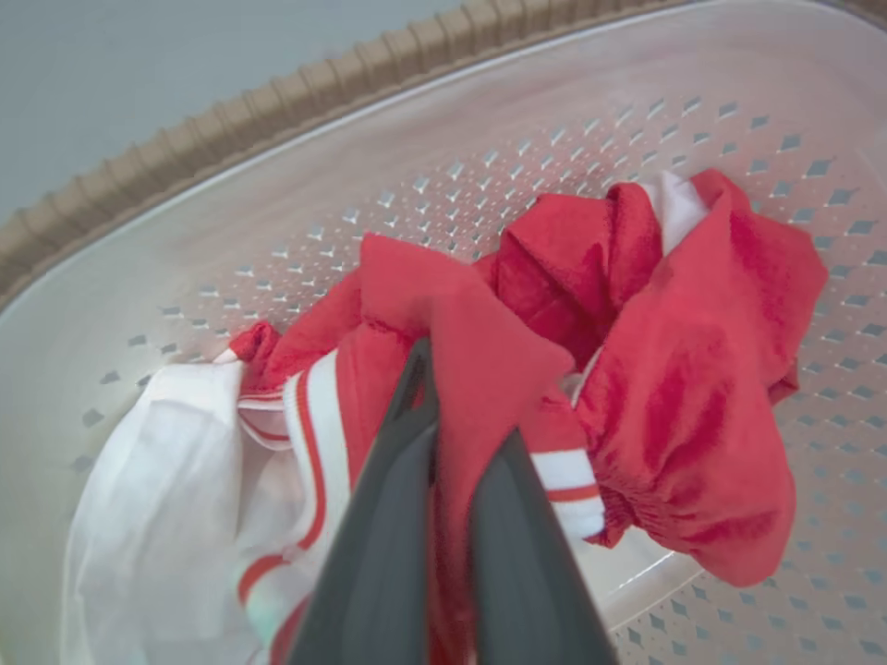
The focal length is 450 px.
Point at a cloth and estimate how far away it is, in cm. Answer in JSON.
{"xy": [675, 306], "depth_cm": 13.0}
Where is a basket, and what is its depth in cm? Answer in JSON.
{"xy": [528, 98], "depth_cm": 12.9}
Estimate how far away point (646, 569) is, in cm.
21.7
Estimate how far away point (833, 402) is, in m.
0.186
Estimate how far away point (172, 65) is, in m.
0.265
